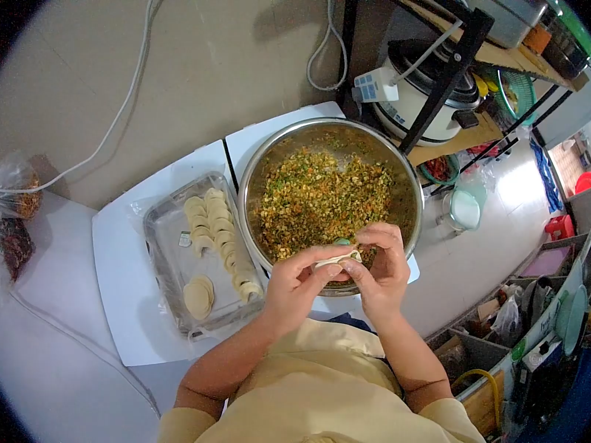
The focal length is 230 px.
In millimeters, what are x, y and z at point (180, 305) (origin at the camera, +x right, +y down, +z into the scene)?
(-279, 199, 468)

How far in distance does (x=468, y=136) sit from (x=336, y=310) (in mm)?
654

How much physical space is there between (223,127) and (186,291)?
17.68 inches

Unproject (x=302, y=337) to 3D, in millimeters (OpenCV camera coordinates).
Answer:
(12, 206, 367)

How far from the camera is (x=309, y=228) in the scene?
48.2 cm

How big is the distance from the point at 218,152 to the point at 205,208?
0.167m

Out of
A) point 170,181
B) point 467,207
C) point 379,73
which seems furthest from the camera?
point 467,207

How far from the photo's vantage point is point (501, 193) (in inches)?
57.07

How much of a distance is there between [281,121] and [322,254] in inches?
17.53

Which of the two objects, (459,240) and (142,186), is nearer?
(142,186)

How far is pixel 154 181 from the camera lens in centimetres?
56.0

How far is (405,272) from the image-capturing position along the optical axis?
23.1 centimetres

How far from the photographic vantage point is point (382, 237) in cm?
22.8

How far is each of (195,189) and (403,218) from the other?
19.17 inches

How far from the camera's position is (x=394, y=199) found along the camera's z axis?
46.8 cm

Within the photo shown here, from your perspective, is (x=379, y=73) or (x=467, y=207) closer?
(x=379, y=73)

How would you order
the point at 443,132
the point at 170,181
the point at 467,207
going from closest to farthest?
the point at 443,132
the point at 170,181
the point at 467,207

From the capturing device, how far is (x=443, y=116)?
0.384 metres

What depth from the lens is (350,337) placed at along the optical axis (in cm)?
37.5

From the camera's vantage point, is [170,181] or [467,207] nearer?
[170,181]

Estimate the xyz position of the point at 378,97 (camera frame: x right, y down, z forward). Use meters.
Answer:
(0.171, -0.262, 0.401)

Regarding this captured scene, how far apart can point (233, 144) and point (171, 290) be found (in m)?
0.407

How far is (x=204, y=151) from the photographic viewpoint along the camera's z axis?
0.595 metres
